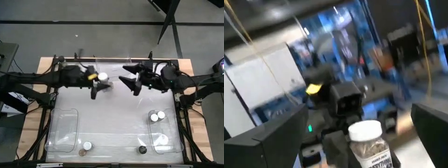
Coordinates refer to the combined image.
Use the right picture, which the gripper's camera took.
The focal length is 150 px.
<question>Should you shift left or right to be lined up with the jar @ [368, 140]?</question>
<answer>Right, judging by the image.</answer>
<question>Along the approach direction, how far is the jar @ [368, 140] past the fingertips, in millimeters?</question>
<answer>About 55 millimeters along the axis.</answer>
